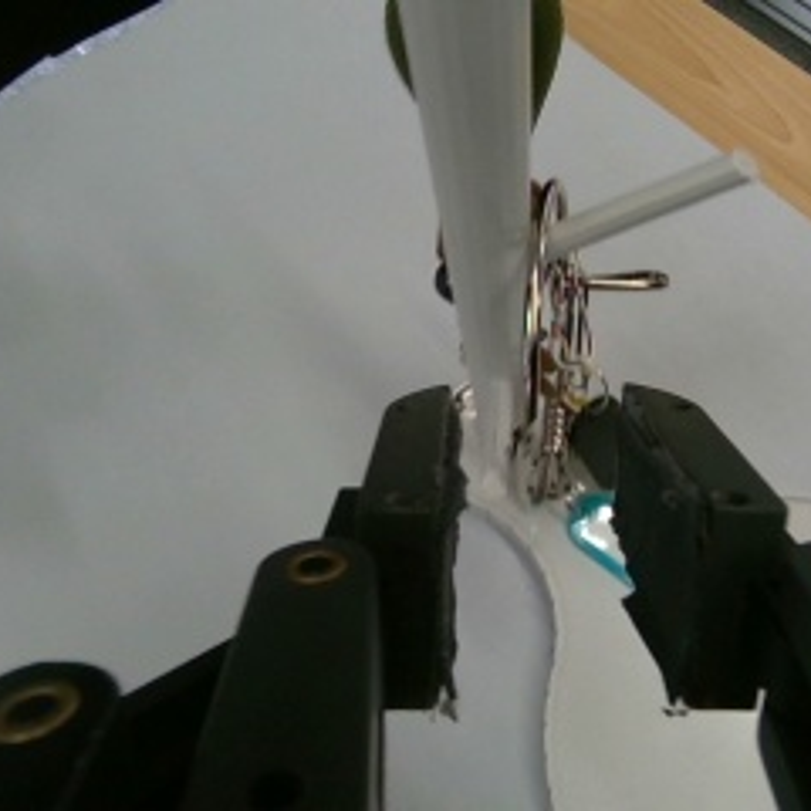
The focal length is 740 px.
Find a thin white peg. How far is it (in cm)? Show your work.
Position in the image: (647, 190)
Opposite edges: (546, 243), (753, 160)
Apparent span = √((753 - 546)² + (243 - 160)²) = 223 px
Physical span ≈ 4.6 cm
Distance from the camera = focal length × physical span / apparent span = 740 × 4.6 / 223 = 15.3 cm
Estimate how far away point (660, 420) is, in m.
0.10
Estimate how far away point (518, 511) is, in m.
0.28
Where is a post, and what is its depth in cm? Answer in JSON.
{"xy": [481, 204], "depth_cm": 14.3}
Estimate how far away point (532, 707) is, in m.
0.26
